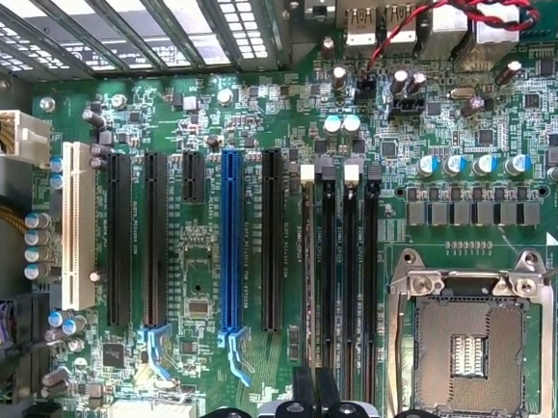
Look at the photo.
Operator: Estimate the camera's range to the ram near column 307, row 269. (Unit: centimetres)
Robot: 18.9 cm from the camera.
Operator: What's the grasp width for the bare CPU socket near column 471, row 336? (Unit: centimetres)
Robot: That'd be about 4.8 cm.
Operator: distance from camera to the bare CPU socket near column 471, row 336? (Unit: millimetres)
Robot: Close to 183 mm.
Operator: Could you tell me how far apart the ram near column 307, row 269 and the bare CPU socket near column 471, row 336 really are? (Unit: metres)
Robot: Straight line: 0.086 m.
